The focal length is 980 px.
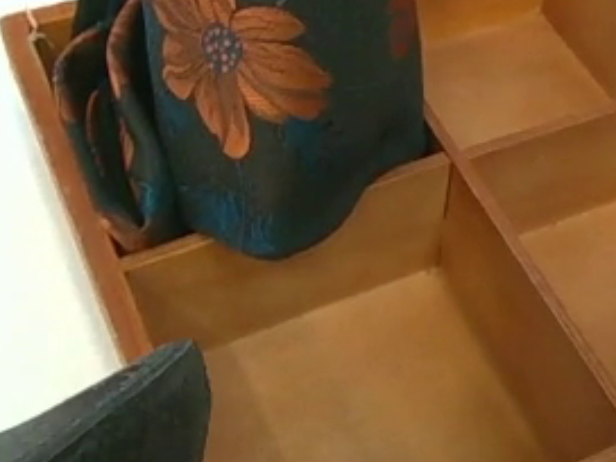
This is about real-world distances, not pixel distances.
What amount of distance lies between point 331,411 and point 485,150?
0.247 ft

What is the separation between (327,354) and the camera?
0.840ft

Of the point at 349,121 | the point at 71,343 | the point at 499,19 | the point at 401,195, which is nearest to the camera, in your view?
the point at 349,121

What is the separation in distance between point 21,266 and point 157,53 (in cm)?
9.5

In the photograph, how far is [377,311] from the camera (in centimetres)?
26.3

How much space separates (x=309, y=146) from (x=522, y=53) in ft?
0.49

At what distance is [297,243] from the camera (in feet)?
0.69

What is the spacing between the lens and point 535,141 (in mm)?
246

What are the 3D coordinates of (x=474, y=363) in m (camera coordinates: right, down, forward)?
(0.044, 0.035, 0.252)

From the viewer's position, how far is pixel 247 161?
0.667 ft

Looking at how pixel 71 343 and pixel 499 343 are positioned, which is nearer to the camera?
pixel 499 343

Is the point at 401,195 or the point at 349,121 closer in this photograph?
the point at 349,121

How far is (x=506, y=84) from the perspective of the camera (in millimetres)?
315

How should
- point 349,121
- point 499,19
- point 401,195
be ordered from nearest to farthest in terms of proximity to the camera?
point 349,121
point 401,195
point 499,19

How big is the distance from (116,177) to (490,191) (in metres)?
0.09

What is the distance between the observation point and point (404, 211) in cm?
24.4

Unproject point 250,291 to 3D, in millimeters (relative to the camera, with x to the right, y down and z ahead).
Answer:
(-13, 15, 245)

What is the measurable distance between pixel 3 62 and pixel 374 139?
16.2 centimetres

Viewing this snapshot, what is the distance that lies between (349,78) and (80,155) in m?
0.07

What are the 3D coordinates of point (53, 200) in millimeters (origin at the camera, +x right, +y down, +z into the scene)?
(-70, -9, 297)

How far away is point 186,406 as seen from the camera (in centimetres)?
14.3

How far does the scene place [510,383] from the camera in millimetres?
244

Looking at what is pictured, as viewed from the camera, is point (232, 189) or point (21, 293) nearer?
point (232, 189)
